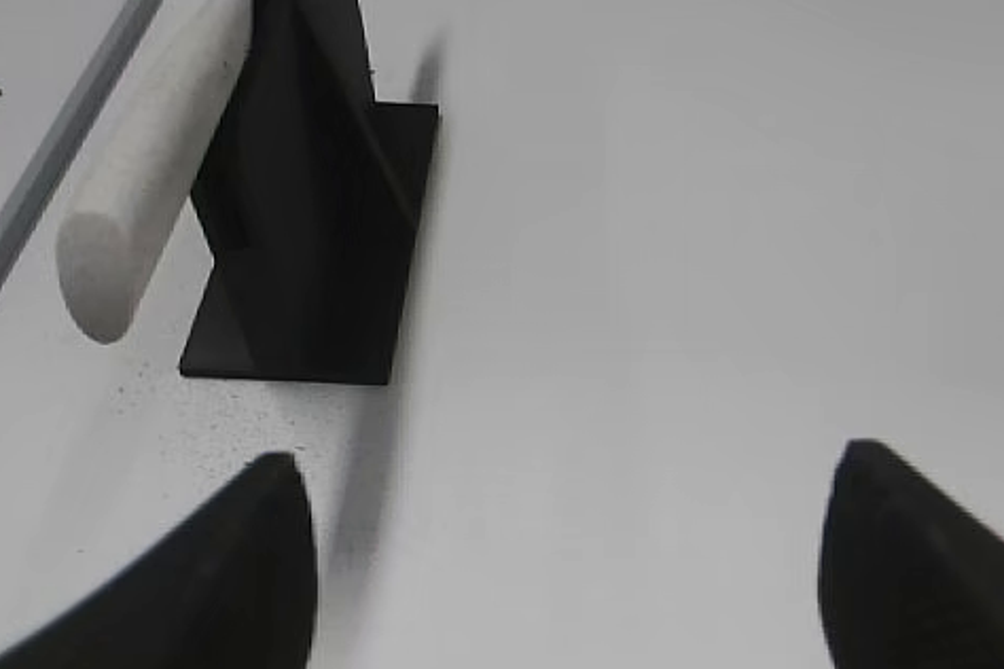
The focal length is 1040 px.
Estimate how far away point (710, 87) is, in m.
0.508
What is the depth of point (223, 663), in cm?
9.2
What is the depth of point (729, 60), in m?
0.521
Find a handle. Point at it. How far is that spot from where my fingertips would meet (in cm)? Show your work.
Where the fingertips would meet: at (576, 528), depth ≈ 12.1 cm
Handle: at (128, 202), depth ≈ 24.8 cm
Forward = object depth − fingertip depth = 24.8 − 12.1 = 12.7 cm
Right of the fingertips ≈ -10.7 cm
Down from the fingertips ≈ -5.1 cm
Straight-line distance = √(forward² + right² + down²) = √(12.7² + (-10.7)² + (-5.1)²) = 17.4 cm
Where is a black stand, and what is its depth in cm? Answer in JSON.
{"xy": [312, 181], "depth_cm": 37.9}
